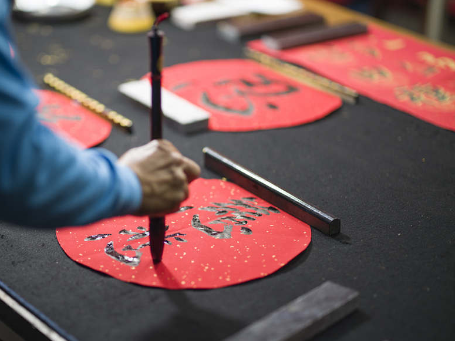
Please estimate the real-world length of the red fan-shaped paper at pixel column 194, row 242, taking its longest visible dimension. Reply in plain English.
Roughly 29.4 centimetres at its longest.

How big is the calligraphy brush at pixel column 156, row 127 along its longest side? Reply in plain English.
around 26.7 centimetres

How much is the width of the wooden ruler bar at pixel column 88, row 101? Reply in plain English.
Approximately 1.6 centimetres.

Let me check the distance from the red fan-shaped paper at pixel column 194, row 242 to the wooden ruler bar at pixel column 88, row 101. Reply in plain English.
Looks like 44.0 centimetres.

